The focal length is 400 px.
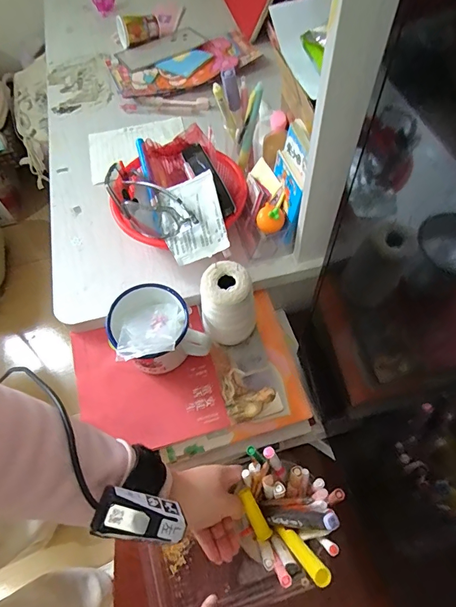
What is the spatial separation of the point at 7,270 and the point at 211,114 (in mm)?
984

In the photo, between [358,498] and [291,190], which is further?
[358,498]

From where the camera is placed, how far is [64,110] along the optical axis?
26.93 inches

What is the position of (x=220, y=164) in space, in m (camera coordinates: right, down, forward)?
(-0.010, -0.181, 0.521)

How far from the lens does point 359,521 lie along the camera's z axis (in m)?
0.547

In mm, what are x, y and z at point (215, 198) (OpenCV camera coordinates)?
(-15, -123, 470)

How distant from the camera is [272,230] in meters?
0.473

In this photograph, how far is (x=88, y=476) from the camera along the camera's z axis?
0.323m

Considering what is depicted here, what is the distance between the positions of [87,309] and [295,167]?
0.980ft

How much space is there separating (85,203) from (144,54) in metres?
0.357

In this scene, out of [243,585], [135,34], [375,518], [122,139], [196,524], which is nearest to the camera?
[196,524]

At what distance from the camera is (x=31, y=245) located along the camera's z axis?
4.542 feet

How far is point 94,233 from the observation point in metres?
0.553

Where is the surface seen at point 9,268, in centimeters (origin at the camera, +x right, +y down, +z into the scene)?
(-72.3, -11.5, 132.9)

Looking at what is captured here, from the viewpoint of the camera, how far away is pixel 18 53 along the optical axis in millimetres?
1325

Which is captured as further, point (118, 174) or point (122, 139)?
point (122, 139)

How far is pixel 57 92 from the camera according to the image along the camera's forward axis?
2.312 feet

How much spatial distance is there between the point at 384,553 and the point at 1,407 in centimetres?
50.4

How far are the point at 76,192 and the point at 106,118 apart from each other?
0.166m

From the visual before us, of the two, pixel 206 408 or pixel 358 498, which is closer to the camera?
pixel 206 408

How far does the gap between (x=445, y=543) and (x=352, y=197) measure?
44.7 centimetres

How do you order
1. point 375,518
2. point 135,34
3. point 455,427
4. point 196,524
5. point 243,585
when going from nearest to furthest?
point 196,524, point 455,427, point 243,585, point 375,518, point 135,34

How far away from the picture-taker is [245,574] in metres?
0.499
